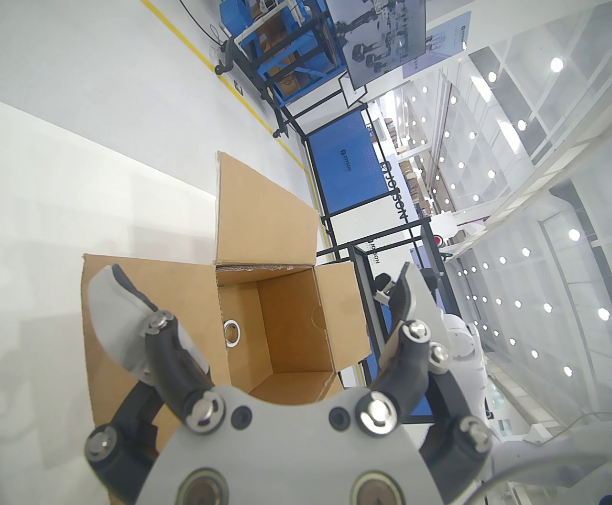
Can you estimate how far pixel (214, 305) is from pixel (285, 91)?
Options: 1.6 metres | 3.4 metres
3.4 metres
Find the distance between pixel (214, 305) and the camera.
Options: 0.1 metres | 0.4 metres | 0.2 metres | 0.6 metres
0.2 metres
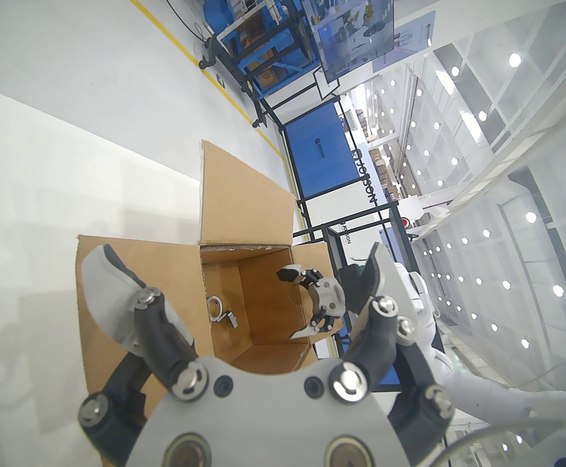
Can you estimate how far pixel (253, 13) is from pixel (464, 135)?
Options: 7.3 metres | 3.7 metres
3.7 metres
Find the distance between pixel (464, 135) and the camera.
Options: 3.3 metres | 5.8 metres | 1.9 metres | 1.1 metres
3.3 metres
